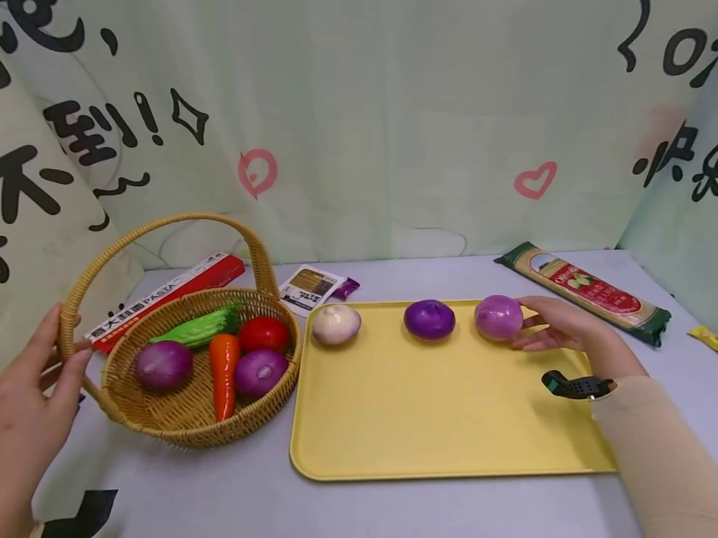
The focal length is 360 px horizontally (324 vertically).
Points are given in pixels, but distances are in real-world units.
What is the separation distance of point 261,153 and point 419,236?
335mm

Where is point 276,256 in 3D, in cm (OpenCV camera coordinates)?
(-16.7, -2.7, 74.0)

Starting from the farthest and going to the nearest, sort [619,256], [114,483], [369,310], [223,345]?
[619,256] → [369,310] → [223,345] → [114,483]

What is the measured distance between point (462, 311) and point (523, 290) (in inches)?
5.29

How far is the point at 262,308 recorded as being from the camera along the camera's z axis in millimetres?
587

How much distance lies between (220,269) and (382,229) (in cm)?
32.6

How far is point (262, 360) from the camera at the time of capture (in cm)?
48.9

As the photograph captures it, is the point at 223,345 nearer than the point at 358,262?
Yes

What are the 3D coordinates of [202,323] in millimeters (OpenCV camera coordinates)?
(-241, 94, 567)

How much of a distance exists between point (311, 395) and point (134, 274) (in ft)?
1.464

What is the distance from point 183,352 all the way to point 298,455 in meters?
0.224

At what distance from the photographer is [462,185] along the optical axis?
0.647m

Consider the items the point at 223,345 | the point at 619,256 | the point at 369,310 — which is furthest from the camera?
the point at 619,256

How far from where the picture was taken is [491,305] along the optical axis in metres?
0.565

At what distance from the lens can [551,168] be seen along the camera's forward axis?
2.095ft

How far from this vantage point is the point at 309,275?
704mm

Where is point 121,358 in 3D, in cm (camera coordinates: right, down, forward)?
(-32.4, 13.6, 50.3)

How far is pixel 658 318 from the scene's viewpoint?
57.5 cm

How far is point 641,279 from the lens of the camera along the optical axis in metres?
0.700

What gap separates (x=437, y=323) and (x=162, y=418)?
40.8 centimetres

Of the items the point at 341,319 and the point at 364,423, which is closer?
the point at 364,423

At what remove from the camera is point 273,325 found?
0.552 m

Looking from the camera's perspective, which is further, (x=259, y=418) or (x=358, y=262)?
(x=358, y=262)
